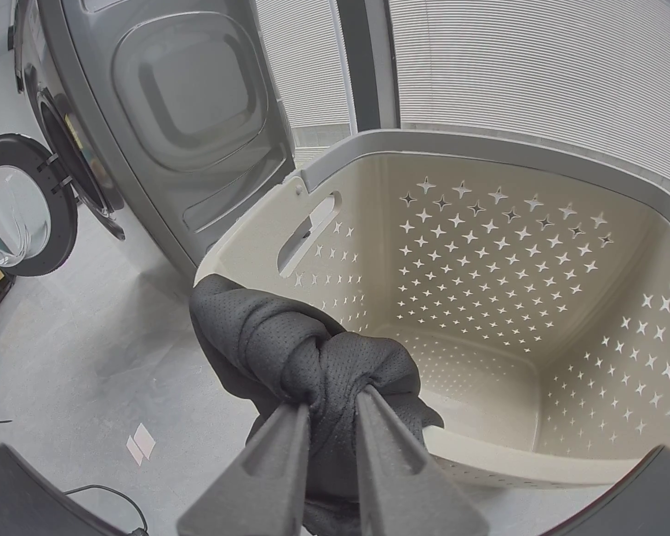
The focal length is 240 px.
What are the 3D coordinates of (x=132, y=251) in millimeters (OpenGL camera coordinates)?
(-501, 37, -477)

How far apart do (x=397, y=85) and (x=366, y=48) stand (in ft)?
0.51

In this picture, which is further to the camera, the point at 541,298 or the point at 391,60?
the point at 391,60

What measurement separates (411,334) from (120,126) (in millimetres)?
542

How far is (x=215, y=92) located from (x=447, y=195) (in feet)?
1.30

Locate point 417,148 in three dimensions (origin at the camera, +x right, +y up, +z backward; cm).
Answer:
(8.5, 12.2, -22.2)

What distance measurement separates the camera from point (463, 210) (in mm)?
241

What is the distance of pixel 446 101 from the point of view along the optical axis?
0.50 metres

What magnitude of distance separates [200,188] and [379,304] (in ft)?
1.15

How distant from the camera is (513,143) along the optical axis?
0.18m

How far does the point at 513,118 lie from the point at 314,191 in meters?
0.61

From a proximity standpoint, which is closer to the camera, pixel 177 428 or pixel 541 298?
pixel 541 298

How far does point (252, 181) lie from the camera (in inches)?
17.81

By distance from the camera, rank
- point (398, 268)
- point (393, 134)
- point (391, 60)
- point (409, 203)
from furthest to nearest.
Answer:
point (391, 60) > point (398, 268) > point (409, 203) > point (393, 134)

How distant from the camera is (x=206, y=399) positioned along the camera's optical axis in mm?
408

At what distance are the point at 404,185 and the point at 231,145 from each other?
12.78 inches

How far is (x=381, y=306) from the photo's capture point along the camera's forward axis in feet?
1.25

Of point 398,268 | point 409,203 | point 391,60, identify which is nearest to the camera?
point 409,203

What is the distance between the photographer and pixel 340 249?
0.25 meters

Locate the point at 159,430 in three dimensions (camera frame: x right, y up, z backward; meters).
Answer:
(-0.358, -0.342, -0.363)

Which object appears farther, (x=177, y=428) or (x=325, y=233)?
(x=177, y=428)

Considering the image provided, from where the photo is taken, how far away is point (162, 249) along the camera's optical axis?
0.32 metres

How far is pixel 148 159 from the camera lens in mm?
261
